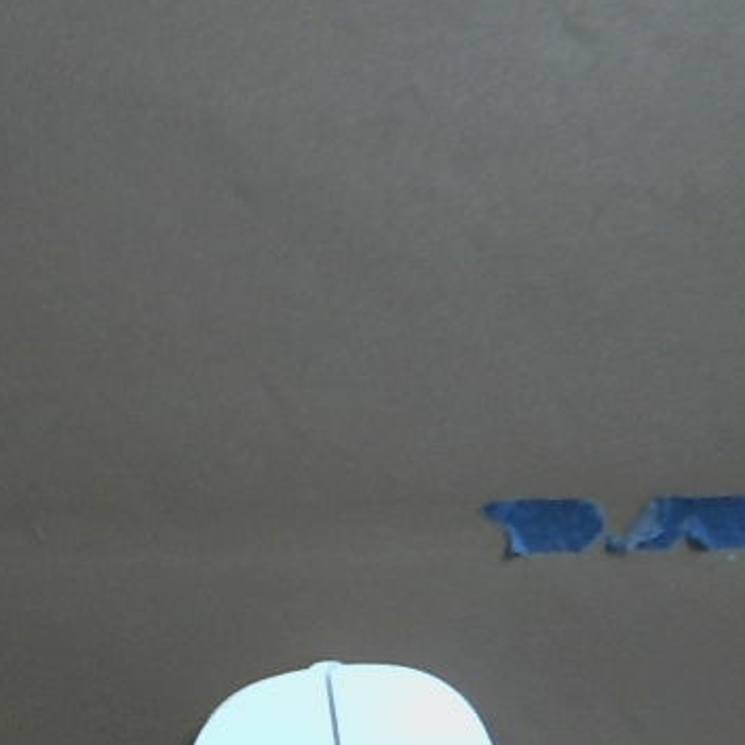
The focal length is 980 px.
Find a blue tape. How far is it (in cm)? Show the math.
Pixel: (539, 526)
Edges: (503, 528), (603, 525)
Size in the image = sqrt((603 - 503)**2 + (528 - 525)**2) = 100 px
Physical size ~ 1.8 cm
Depth = focal length * physical size / size in the image = 980 * 1.8 / 100 = 17.6 cm
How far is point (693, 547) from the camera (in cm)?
18.0
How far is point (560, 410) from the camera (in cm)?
17.9
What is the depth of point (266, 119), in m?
0.175
